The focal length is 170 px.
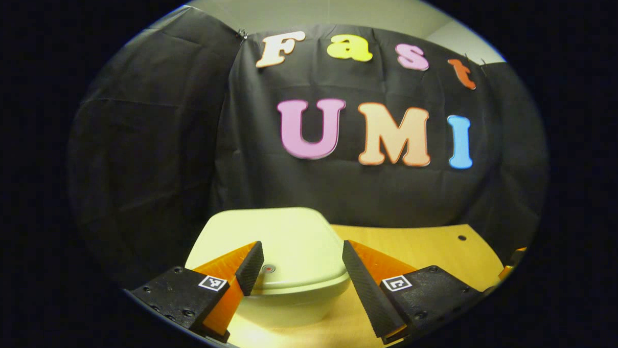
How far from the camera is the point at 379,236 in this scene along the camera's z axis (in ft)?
1.94

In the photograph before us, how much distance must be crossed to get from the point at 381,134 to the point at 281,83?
1.708 ft

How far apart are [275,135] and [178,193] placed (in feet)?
1.69

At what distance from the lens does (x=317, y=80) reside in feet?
2.00

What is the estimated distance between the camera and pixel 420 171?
58.4cm

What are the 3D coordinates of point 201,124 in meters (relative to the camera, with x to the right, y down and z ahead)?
(-0.475, -0.247, 0.571)

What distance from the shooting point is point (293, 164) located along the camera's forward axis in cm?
71.2

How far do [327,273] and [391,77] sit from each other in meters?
0.81

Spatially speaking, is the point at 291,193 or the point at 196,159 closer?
the point at 196,159

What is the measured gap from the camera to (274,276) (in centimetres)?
12.7

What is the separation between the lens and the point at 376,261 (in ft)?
0.33

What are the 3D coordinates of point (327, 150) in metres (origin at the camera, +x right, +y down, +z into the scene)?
(0.080, -0.111, 0.668)

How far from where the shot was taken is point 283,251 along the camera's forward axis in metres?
0.17

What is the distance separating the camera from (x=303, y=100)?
0.64m

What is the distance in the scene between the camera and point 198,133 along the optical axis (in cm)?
56.5

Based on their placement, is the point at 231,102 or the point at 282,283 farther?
the point at 231,102

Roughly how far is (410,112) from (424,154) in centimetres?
21.3

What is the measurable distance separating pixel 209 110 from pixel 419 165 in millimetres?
986

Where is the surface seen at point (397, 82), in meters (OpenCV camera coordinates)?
(0.406, -0.469, 0.537)

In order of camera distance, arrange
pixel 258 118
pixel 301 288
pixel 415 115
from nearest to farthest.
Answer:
pixel 301 288 → pixel 415 115 → pixel 258 118

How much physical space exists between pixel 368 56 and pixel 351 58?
89mm

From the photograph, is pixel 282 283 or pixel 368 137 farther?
pixel 368 137

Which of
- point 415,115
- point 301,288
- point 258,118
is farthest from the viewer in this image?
point 258,118
